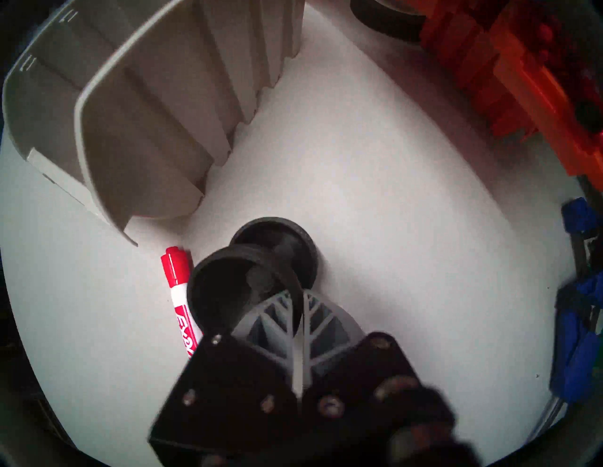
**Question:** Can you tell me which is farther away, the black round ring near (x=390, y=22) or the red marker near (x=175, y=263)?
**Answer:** The black round ring

